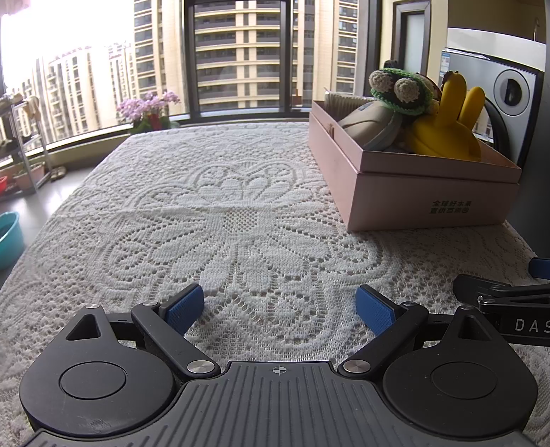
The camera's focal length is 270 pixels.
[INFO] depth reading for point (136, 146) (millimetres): 393
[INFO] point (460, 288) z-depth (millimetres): 137
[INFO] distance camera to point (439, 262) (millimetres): 176
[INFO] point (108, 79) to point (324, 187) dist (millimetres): 2148
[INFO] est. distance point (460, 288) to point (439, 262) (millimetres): 42
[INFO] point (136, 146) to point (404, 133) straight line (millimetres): 400
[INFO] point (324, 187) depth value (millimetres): 266
